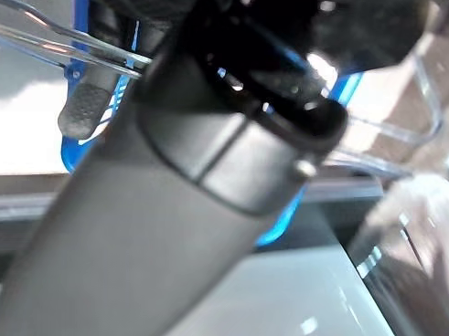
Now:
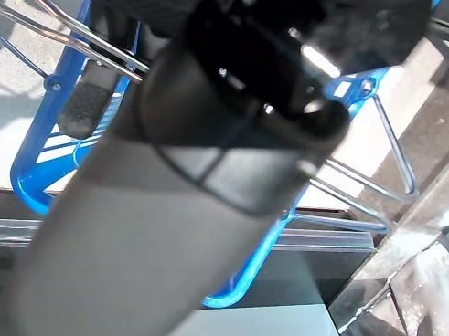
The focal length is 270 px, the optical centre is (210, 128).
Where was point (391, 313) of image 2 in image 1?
[408, 252]
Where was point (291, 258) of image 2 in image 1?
[306, 208]
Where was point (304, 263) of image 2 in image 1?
[320, 211]
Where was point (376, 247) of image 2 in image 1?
[385, 191]
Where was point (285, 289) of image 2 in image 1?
[305, 237]
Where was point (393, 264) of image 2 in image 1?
[404, 205]
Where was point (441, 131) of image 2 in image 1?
[440, 77]
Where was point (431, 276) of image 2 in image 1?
[442, 215]
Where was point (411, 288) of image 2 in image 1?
[425, 228]
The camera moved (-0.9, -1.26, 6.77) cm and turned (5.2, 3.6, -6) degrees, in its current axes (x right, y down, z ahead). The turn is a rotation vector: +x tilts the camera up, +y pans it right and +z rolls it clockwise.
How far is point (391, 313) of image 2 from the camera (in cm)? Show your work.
Match in image 1: (408, 252)
Lens distortion: too large to triangulate
Depth ≈ 80.1 cm
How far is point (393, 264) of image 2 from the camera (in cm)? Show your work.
Match in image 1: (404, 205)
Lens distortion: small
With the camera's turn undone = (404, 205) rotated by (-5.2, -3.6, 6) degrees = (375, 248)
Shift in x = 375 - 393 = -18 px
Pixels from centre = 375 - 210 = 165 px
Depth = (focal length * move right - pixels from centre * move ahead) / shift = (270 * (-0.9) - 165 * 6.77) / (-18) = (-243 - 1117.05) / (-18) = -1360.05 / (-18) = 75.6 cm
